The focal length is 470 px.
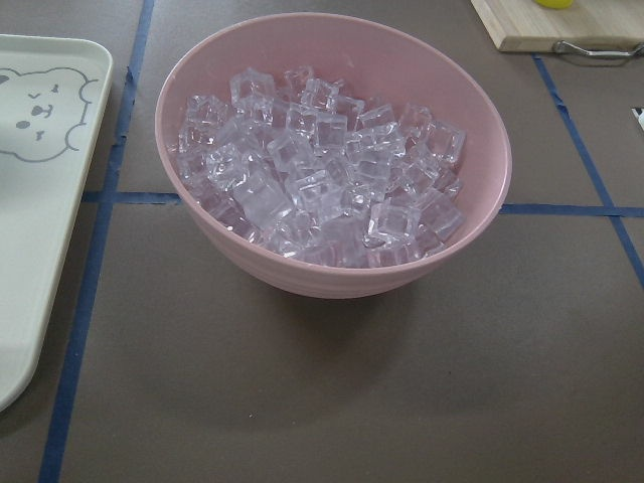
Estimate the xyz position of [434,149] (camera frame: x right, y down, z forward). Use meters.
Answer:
(0.076, -0.064, 0.317)

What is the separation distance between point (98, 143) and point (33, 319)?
5.68 inches

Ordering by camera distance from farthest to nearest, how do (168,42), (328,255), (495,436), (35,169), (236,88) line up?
(168,42), (35,169), (236,88), (495,436), (328,255)

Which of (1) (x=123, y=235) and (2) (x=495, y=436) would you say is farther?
(1) (x=123, y=235)

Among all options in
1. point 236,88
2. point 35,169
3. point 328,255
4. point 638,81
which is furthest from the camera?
point 638,81

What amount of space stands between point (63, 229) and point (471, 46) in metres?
0.424

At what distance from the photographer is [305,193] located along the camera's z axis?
27.8 cm

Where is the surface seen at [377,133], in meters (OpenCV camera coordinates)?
(0.037, -0.074, 0.312)

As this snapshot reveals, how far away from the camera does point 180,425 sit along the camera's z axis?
259 millimetres

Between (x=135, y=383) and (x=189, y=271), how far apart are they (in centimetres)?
7.7

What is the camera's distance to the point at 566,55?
505 millimetres

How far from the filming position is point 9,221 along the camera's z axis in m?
0.308

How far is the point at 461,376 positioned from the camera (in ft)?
0.971

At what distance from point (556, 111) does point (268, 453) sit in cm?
40.4

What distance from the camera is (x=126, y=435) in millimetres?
253

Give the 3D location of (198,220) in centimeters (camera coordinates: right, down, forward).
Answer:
(-6.2, -1.2, 23.5)

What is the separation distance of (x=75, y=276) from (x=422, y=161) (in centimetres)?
23.3

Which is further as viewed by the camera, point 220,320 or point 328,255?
point 220,320

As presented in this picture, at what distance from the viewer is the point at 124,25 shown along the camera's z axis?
0.430m

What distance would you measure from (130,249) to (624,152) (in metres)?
0.435

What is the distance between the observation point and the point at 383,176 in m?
0.297

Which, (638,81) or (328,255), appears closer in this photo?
(328,255)

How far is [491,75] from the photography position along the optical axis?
468mm
